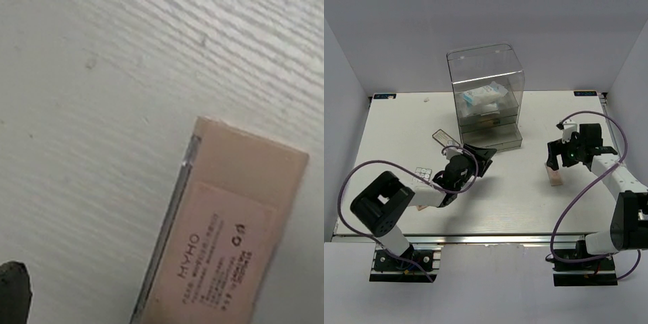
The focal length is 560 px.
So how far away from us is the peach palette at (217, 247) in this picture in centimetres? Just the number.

22.0

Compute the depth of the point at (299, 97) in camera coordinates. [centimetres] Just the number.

22.1

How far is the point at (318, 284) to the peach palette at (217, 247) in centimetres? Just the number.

4.6

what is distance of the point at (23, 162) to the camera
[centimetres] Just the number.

24.2

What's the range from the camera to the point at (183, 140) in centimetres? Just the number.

23.1

